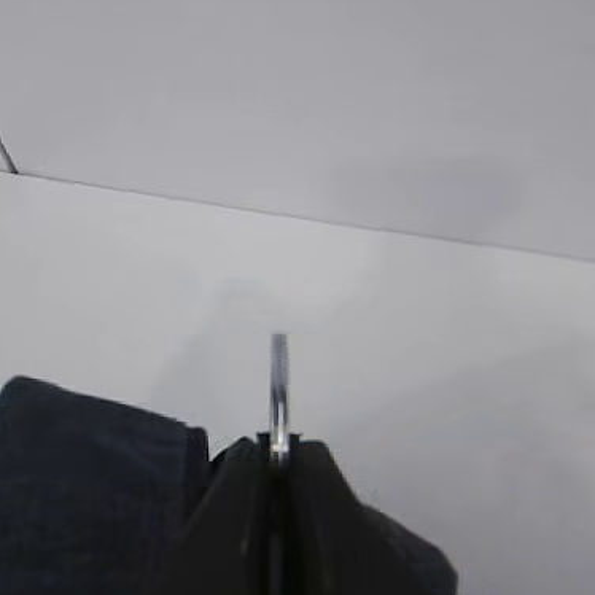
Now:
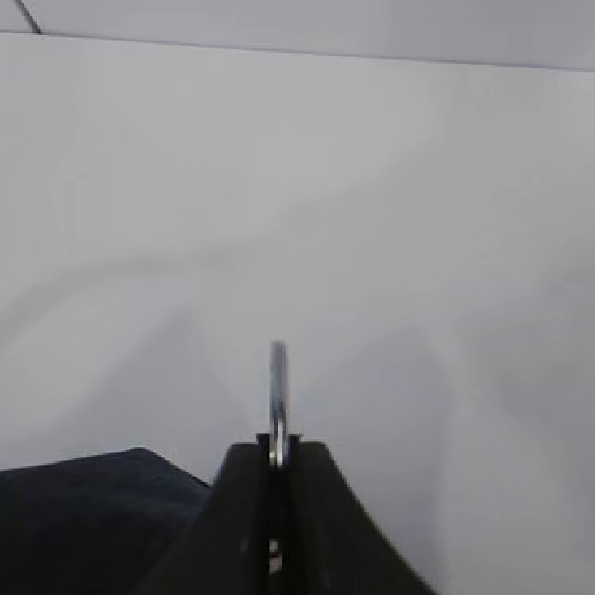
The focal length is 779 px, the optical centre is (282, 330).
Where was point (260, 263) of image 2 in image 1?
[210, 398]
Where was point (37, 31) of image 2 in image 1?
[14, 170]
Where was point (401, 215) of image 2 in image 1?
[345, 363]
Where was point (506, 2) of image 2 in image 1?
[443, 185]
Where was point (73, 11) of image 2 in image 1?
[51, 157]
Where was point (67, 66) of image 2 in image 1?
[39, 204]
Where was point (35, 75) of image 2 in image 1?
[8, 210]
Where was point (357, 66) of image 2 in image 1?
[310, 226]
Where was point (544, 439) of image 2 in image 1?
[473, 584]
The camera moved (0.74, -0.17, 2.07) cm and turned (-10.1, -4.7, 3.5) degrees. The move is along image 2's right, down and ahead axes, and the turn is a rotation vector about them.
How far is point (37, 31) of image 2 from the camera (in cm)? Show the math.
In image 1: (14, 170)
Lens distortion: small
Without the rotation = (14, 170) rotated by (10.1, 4.7, -3.5) degrees = (58, 42)
Shift in x = 58 − 37 = 21 px
Pixels from centre = 58 − 282 = -224 px
Depth = (focal length × move right − pixels from centre × move ahead) ÷ shift = (779 × 0.74 − (-224) × 2.07) ÷ 21 = (576.46 − (-463.68)) ÷ 21 = 1040.14 ÷ 21 = 49.5 cm
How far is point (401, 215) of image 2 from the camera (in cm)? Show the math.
In image 1: (345, 363)
Lens distortion: small
Without the rotation = (345, 363) rotated by (10.1, 4.7, -3.5) degrees = (409, 219)
Shift in x = 409 − 401 = 8 px, too small to triangulate
Estimated depth ≈ 36.8 cm
